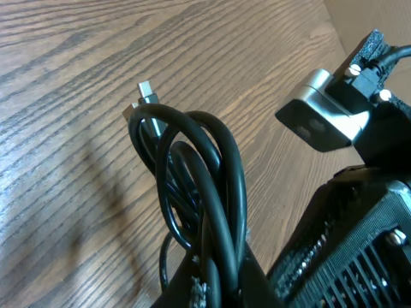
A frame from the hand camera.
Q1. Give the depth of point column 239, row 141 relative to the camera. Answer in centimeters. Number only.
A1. 32.3

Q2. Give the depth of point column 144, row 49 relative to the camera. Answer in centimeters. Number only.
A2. 25.5

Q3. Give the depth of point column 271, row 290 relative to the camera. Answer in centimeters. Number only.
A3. 6.0

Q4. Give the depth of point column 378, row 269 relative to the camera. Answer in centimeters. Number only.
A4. 11.5

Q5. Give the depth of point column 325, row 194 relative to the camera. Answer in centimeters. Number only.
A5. 15.9

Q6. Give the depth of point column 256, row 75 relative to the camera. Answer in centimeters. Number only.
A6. 38.7

